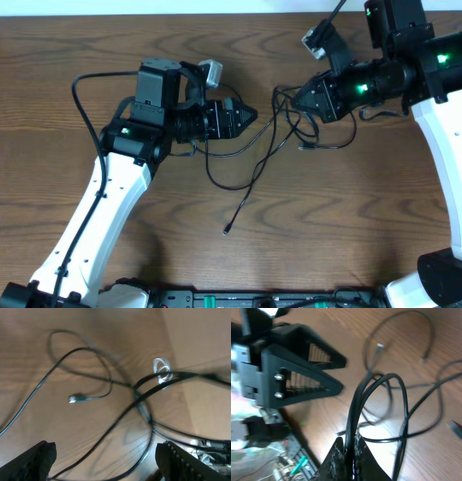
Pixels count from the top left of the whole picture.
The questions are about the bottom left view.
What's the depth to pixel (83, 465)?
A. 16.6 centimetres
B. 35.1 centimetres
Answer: B
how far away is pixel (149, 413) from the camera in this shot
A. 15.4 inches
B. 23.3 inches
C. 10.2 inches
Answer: B
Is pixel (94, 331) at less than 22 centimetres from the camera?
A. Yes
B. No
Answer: B
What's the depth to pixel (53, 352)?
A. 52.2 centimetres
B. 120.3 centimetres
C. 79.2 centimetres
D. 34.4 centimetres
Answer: D
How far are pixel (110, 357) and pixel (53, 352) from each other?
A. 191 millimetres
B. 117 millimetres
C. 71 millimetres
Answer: A
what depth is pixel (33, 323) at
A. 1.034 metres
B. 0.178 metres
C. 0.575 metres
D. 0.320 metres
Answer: D
